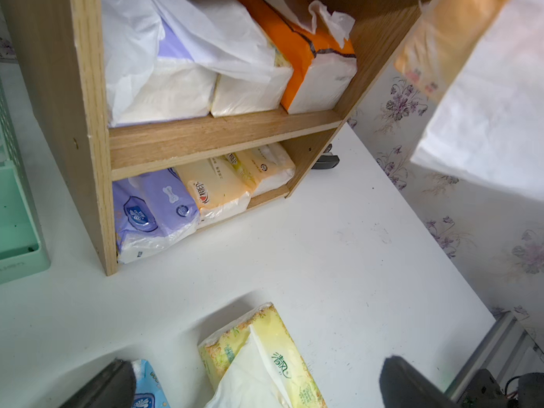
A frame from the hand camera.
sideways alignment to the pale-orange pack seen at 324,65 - 69 mm right
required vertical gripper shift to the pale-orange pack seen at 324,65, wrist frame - 102 mm up
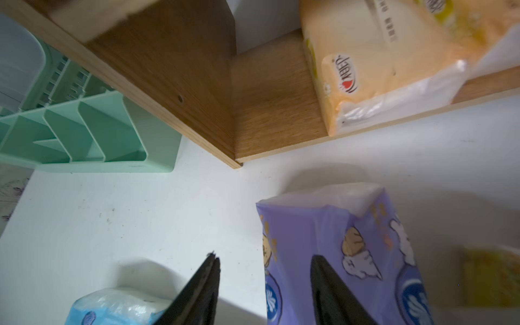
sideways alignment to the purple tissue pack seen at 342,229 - 56 mm right
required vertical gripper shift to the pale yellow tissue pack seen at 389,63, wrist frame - 88 mm up
